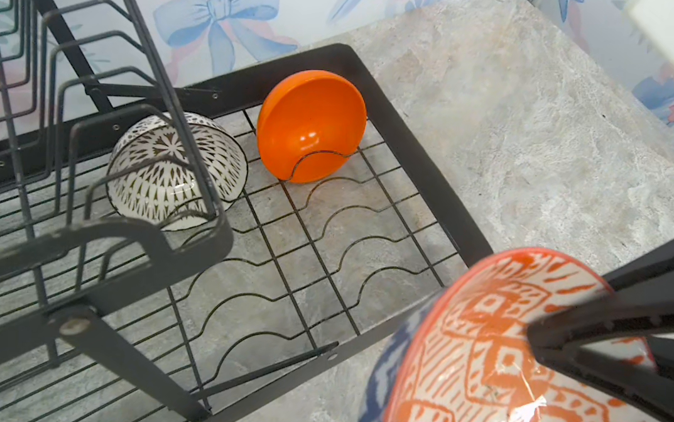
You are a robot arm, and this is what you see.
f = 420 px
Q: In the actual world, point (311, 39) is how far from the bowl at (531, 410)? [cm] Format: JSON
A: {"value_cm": 52.0}
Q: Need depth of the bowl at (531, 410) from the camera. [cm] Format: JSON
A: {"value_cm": 14.5}
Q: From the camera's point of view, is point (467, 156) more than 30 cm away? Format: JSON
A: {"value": true}
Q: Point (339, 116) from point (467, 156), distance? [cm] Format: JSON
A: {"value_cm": 15.4}
